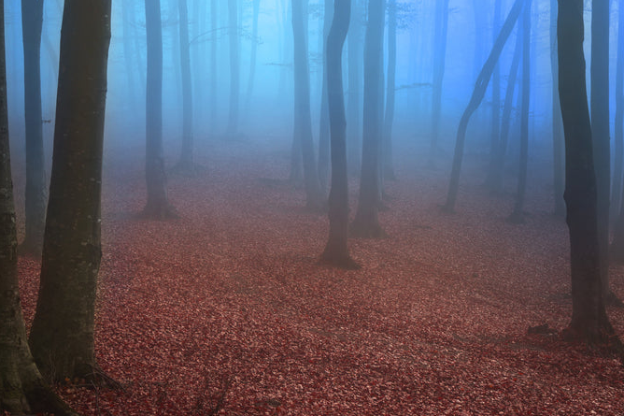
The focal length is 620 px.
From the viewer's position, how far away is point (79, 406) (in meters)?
4.92

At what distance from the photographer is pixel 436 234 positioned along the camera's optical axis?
17533mm

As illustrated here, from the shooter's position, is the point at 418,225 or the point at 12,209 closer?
the point at 12,209

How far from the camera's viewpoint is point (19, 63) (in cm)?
3763

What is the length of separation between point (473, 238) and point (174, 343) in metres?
12.0

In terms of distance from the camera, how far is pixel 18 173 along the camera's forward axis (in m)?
18.7

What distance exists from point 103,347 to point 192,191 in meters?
12.8

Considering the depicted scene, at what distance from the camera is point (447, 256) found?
1534cm

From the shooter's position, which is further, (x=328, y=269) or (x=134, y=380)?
(x=328, y=269)

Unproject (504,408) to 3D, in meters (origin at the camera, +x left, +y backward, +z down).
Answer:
(-1.99, -6.69, 2.08)

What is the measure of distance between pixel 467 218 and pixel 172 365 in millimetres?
15091

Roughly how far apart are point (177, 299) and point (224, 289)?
122cm

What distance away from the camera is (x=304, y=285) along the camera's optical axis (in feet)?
37.3

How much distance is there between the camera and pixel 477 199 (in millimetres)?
23094

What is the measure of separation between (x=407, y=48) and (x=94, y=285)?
53.5 m

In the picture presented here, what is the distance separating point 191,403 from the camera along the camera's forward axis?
5.46 meters

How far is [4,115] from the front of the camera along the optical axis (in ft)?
14.1

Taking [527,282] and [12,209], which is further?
[527,282]

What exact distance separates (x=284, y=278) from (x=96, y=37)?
7.15 m

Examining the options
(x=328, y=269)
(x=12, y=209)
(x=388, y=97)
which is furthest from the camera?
(x=388, y=97)

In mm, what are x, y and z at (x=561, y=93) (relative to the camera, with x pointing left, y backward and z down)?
(-3561, -9004, -1634)

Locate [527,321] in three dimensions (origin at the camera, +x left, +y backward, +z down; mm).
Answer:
(-3634, -10854, 1902)

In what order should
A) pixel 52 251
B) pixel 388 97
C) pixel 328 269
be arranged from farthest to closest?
pixel 388 97 → pixel 328 269 → pixel 52 251
